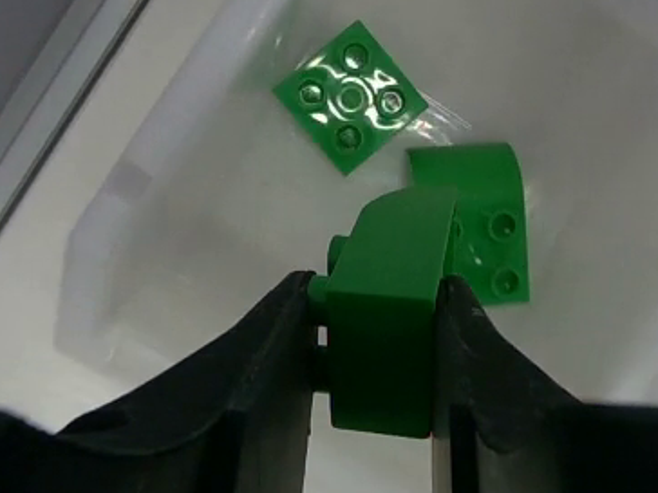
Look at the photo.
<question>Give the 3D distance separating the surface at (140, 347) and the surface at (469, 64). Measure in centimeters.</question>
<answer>13.8 centimetres</answer>
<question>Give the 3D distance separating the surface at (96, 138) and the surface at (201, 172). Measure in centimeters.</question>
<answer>3.5 centimetres</answer>
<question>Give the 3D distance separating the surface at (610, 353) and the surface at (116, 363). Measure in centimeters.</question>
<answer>16.0 centimetres</answer>
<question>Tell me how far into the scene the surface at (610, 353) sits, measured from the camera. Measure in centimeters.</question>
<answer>23.0 centimetres</answer>
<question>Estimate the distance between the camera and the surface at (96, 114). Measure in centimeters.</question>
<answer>22.1 centimetres</answer>
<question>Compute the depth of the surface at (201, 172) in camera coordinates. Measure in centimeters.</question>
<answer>21.8 centimetres</answer>
